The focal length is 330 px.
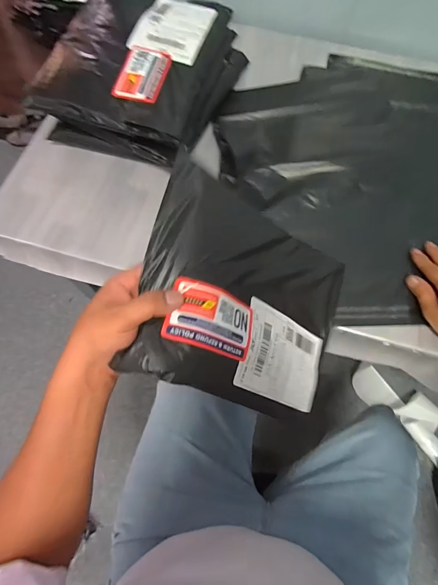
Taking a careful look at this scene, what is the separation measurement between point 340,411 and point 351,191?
767mm

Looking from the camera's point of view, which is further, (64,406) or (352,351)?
(352,351)

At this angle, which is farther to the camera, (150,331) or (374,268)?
(374,268)

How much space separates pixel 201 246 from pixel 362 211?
31.7 cm

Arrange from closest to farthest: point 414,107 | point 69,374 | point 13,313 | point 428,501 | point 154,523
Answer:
point 69,374, point 154,523, point 414,107, point 428,501, point 13,313

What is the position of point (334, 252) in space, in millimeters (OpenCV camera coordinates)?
(179, -62, 508)

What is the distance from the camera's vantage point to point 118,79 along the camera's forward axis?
469mm

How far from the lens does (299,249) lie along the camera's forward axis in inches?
17.70

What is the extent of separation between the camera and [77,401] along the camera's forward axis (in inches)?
12.26

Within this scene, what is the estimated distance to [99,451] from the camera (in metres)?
0.997

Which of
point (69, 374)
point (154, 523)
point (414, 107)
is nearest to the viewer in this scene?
point (69, 374)

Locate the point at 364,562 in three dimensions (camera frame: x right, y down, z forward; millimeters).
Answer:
(211, 390, 464)

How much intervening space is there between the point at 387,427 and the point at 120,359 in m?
0.539

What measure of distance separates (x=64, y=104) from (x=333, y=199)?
42.4cm

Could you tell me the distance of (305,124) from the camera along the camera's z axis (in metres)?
0.610

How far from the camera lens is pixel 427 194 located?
53.9 centimetres

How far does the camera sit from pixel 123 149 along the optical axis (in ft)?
1.792

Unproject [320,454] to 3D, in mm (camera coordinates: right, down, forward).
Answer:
(187, 299, 597)

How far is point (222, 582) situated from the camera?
11.36 inches

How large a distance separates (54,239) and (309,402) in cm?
45.1

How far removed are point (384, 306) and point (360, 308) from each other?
35 mm

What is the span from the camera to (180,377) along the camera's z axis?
0.970 feet
